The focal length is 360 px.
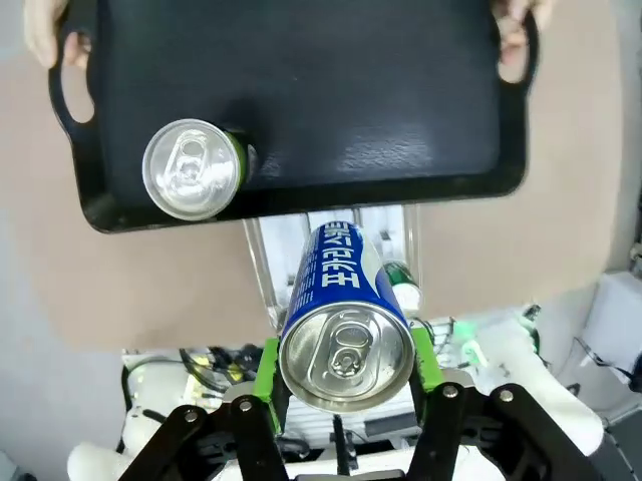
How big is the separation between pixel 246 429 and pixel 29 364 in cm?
268.2

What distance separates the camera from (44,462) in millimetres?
2328

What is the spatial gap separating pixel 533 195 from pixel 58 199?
0.81 metres

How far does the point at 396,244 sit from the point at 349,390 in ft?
1.42

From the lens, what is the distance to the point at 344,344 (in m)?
0.14

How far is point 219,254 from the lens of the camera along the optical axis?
1.825ft

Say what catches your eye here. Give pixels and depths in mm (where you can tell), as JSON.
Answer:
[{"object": "black tray", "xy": [351, 90]}, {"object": "green can", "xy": [193, 168]}, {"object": "blue Pocari Sweat can", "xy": [341, 302], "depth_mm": 142}]

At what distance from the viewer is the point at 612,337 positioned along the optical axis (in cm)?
157.8

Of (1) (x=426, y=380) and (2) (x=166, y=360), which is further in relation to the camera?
(2) (x=166, y=360)

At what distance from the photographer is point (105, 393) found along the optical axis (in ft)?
6.13

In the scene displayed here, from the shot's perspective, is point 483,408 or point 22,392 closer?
point 483,408

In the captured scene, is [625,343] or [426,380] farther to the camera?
[625,343]

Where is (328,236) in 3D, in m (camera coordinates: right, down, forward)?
(0.005, -0.005, 0.230)

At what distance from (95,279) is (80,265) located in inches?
1.52

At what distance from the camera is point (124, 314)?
1.957ft

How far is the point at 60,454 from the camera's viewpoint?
222.4 centimetres

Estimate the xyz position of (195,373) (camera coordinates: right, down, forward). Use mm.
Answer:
(-300, 307, 802)

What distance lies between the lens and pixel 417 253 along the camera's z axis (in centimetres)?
56.5
